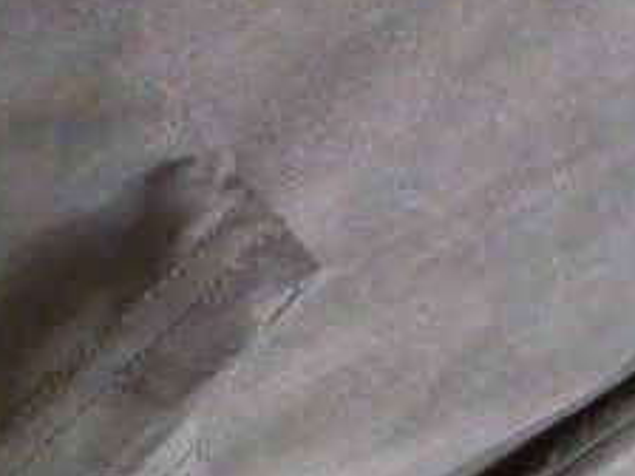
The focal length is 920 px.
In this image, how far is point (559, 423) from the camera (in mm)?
233

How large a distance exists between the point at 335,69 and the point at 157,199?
38 mm

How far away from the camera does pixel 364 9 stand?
6.15 inches

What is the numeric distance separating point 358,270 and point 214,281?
0.031 meters

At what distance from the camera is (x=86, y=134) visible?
0.143 m

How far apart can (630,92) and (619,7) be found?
20 mm

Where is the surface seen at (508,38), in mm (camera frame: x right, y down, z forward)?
(36, -38, 173)

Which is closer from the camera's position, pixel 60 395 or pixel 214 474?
pixel 60 395

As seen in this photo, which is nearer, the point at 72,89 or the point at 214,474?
the point at 72,89

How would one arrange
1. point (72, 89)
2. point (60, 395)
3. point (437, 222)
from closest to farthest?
point (72, 89) < point (60, 395) < point (437, 222)

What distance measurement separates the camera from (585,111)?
0.190 metres

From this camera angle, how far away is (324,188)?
0.169 meters

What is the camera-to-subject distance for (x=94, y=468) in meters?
0.173

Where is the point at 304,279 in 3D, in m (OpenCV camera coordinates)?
(-0.003, 0.008, 0.176)

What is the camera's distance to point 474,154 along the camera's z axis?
0.596ft

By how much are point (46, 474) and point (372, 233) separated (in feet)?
0.247

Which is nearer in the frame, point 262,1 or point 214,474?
point 262,1

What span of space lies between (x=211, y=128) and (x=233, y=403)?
58 millimetres

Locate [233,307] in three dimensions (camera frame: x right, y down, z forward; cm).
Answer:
(-1.6, 1.3, 17.1)

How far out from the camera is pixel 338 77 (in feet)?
0.524

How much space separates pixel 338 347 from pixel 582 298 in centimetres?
6.4

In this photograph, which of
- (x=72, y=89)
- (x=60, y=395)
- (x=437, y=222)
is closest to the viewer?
(x=72, y=89)

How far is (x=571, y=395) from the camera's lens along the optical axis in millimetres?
230
